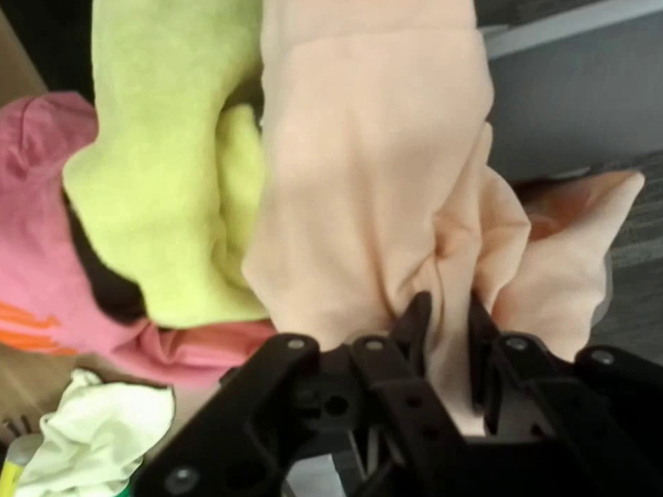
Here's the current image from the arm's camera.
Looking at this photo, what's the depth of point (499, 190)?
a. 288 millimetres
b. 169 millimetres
b

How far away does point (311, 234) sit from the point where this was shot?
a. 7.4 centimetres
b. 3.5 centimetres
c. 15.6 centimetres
c

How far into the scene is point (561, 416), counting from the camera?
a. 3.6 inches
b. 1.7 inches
a

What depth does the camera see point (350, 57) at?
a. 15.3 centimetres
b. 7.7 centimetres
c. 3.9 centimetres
a

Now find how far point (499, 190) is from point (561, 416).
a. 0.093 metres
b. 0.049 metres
a

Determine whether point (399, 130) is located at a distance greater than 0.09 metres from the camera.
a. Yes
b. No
a

